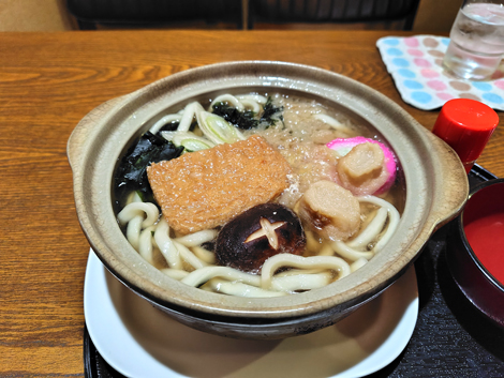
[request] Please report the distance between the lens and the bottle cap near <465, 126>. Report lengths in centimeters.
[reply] Roughly 27.9 cm.
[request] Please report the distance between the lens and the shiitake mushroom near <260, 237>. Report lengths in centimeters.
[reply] Roughly 24.3 cm.
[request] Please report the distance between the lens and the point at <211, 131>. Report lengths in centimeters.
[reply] Roughly 31.8 cm.
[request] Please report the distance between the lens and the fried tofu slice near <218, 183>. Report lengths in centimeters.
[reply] Roughly 27.4 cm.
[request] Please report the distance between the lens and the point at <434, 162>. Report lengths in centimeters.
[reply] Roughly 25.9 cm.
